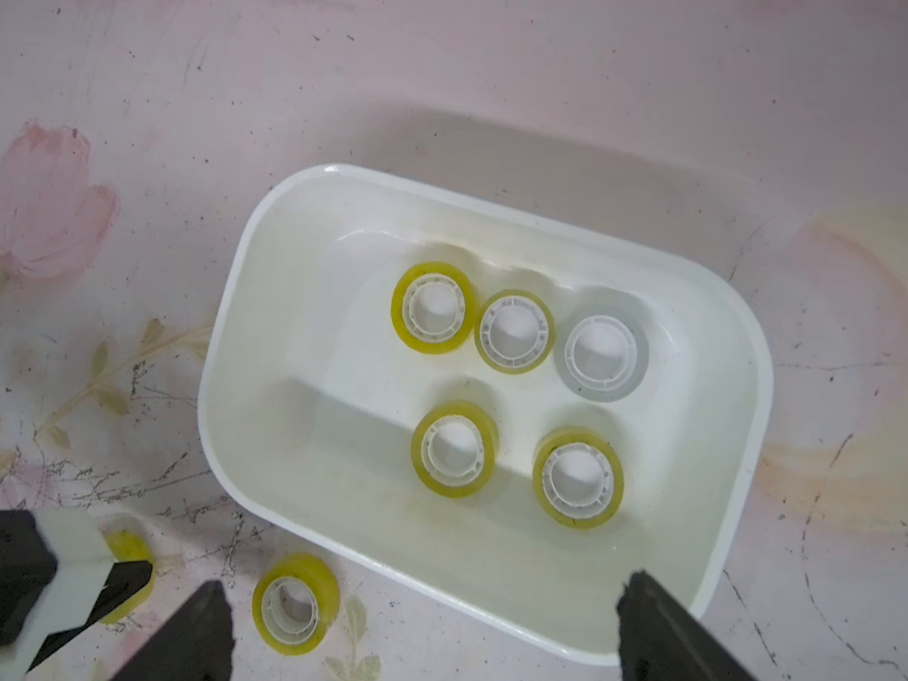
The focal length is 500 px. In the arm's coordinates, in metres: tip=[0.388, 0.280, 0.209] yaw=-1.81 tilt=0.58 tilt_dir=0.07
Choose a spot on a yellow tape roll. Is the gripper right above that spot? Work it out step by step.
Yellow tape roll: at (297, 593)
Where the gripper would land: (485, 452)
Gap right in the picture: about -0.117 m
Gap up in the picture: about -0.088 m
Picture right, in the arm's axes = (cos(yaw), sin(yaw)) = (cos(-1.81), sin(-1.81)) = (-0.237, -0.972)
Picture up, in the arm's axes = (-sin(yaw), cos(yaw)) = (0.972, -0.237)
Move = gap right * picture right + gap up * picture up = -0.117 * (-0.237, -0.972) + (-0.088) * (0.972, -0.237) = (-0.058, 0.135) m
Target = tip + move = (0.388, 0.280) + (-0.058, 0.135) = (0.330, 0.415) m
Distance to move = sqrt((-0.058)^2 + 0.135^2) = 0.147 m
Lined up (within 0.02 m)? 0.147 >= 0.02, so no
